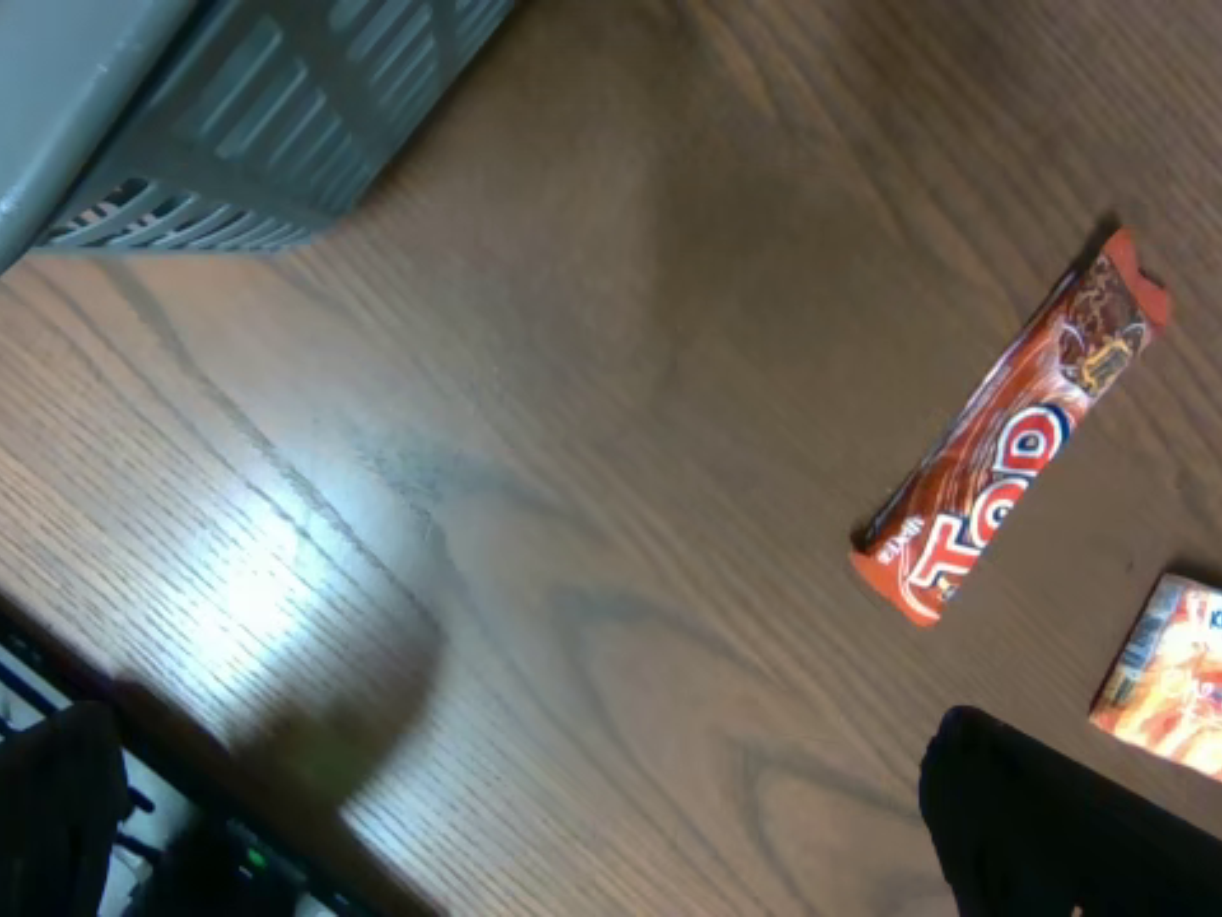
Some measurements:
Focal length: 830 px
will need to grip the red-brown chocolate bar seen at x=1101, y=319, how wide is it
A: 1.6 inches
B: 0.9 inches
A
What's the physical length of the red-brown chocolate bar seen at x=1101, y=319?
A: 12.6 inches
B: 6.9 inches
B
what is distance of the small orange packet seen at x=1207, y=658 to the camera
A: 23.2 inches
B: 13.9 inches
B
what depth is the red-brown chocolate bar seen at x=1101, y=319 at
A: 4.1 inches
B: 13.8 inches
C: 2.3 inches
D: 7.5 inches
B
